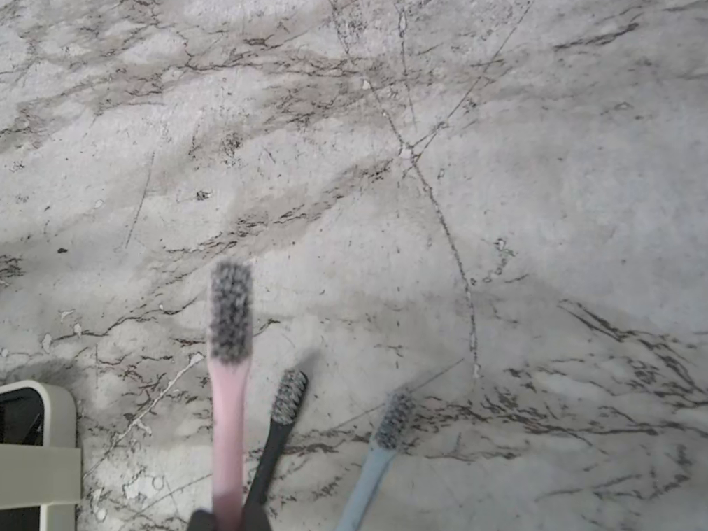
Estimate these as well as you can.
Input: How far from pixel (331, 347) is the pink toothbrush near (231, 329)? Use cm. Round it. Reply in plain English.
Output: Best guess: 11 centimeters.
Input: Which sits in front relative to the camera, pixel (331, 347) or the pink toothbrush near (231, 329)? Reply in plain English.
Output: Looks like the pink toothbrush near (231, 329).
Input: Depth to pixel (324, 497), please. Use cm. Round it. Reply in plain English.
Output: 18 centimeters from the camera.
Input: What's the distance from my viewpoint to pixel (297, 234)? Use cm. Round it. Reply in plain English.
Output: About 22 centimeters.
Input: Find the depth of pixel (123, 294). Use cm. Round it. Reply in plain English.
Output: Close to 22 centimeters.
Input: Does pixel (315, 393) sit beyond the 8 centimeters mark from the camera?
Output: Yes.
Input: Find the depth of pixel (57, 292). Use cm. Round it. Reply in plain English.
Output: Estimated at 22 centimeters.
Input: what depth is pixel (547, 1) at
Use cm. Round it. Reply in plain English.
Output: It's roughly 25 centimeters from the lens.
